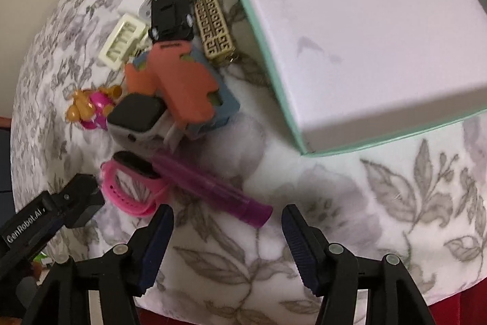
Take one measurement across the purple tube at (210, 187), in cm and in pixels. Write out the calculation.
Actual size: about 1.4 cm
Endpoints: (204, 199), (215, 178)
Size in the image = sqrt((215 - 204)^2 + (199 - 178)^2) = 24 px
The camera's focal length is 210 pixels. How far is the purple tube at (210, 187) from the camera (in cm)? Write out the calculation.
Depth = focal length * actual size / size in the image = 210 * 1.4 / 24 = 12.2 cm
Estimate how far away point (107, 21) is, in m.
0.200
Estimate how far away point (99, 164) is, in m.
0.190
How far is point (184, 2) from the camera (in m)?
0.128
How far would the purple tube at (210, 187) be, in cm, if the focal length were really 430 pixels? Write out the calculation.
Depth = focal length * actual size / size in the image = 430 * 1.4 / 24 = 25.1 cm
